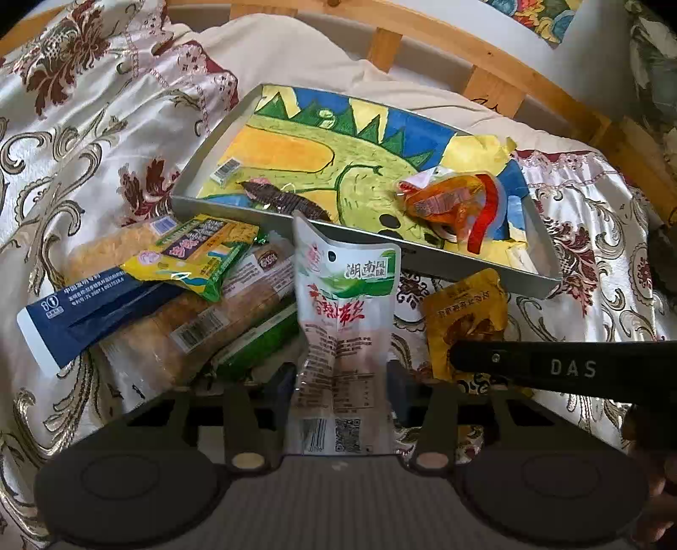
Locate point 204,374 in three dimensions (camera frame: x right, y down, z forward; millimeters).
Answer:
(-72, 43, 152)

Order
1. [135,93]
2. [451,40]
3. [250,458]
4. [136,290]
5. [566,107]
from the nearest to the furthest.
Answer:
[250,458]
[136,290]
[135,93]
[451,40]
[566,107]

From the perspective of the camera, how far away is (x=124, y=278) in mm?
135

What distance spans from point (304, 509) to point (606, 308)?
16.55 inches

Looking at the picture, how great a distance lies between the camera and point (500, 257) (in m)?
0.290

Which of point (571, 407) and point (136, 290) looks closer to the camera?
point (136, 290)

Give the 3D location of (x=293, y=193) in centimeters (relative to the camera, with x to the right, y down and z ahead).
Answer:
(-4.1, -9.0, 26.7)

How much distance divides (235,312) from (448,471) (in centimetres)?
14.1

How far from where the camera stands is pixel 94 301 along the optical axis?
117 mm

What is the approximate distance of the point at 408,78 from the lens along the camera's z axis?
1.550 ft

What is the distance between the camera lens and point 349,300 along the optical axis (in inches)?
6.65

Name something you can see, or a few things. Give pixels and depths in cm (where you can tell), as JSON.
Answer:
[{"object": "black bar", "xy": [567, 369], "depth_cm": 9.1}, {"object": "clear bread wrapper", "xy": [199, 334]}, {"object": "tray", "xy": [237, 211], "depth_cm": 21.5}, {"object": "blue packet", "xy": [80, 308], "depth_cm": 11.0}]

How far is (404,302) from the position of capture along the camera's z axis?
9.39 inches

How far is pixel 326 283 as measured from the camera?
0.169 m

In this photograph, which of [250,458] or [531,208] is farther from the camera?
[531,208]

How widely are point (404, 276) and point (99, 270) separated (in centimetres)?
22.9

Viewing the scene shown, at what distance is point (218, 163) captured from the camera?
0.922 feet

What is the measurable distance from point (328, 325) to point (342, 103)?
33.6cm
